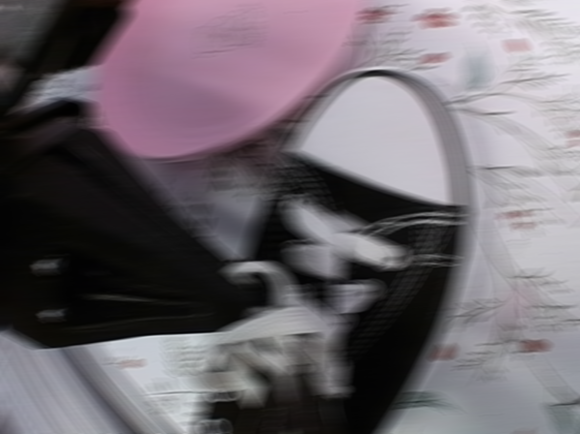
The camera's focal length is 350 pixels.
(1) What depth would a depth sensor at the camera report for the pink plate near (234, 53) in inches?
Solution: 8.0 inches
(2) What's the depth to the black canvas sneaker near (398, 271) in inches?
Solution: 4.8 inches
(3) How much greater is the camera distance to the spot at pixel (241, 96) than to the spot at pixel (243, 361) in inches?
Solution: 3.3 inches
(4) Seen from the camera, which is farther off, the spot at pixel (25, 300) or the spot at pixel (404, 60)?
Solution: the spot at pixel (404, 60)
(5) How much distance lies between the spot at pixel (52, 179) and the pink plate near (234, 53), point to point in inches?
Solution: 6.2 inches
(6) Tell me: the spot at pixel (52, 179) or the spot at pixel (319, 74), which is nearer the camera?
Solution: the spot at pixel (52, 179)
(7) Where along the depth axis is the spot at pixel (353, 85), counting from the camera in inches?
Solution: 5.2 inches
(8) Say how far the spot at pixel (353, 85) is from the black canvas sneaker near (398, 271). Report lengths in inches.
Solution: 2.9 inches
